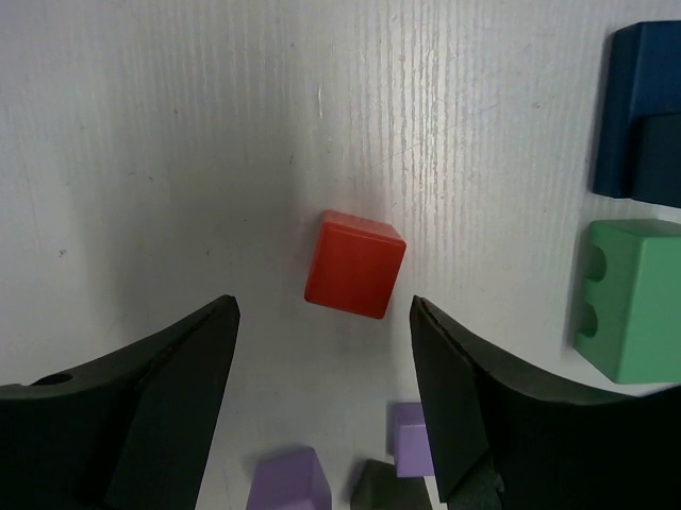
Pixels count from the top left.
> Excluding the object nearer the left edge of the view, which one remains, the blue block @ 644,74 or the red block @ 358,252?
the blue block
> On a centred gripper, which side is a bumper pad against the blue block @ 644,74 least needed, right or left?
left
> After a left-right flip of the picture, where would the green block @ 632,344 sit relative to the red block @ 358,252: left or right?
left
> Say someone nudges the green block @ 632,344 straight toward the middle of the picture. Would it slide left or right?
left
